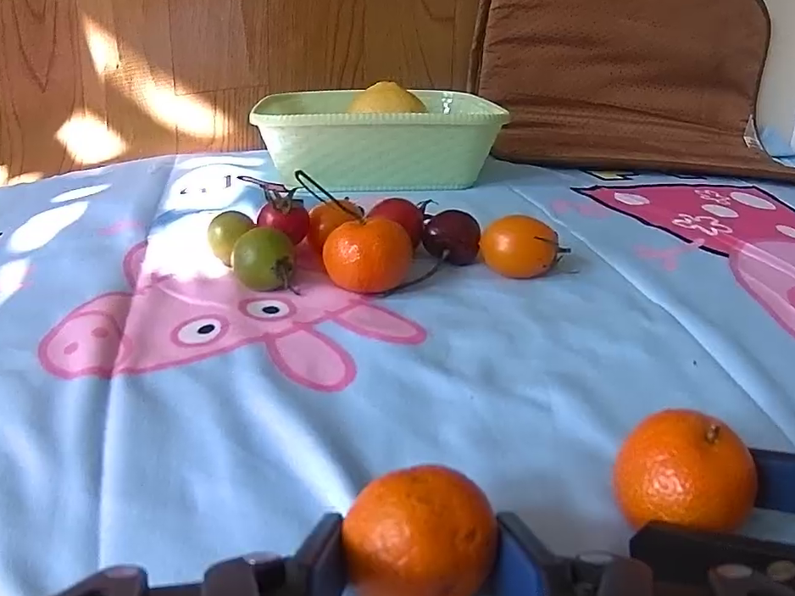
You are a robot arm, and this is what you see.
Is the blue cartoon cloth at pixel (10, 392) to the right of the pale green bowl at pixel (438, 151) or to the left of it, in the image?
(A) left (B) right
A
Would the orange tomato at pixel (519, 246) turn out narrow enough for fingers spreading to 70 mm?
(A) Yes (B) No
A
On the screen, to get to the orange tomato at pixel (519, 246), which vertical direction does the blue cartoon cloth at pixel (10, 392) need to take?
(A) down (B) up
B
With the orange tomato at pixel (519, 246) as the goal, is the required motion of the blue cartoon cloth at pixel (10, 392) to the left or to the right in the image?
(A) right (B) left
A
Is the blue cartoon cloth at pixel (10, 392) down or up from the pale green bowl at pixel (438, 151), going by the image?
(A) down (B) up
A
